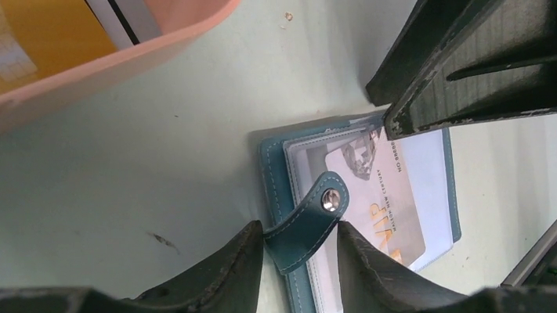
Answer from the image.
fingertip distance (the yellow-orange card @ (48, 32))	0.109 m
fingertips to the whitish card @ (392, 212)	0.069 m
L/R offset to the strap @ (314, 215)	right: 0.006 m
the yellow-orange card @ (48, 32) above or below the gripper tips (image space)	above
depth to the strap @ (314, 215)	0.138 m
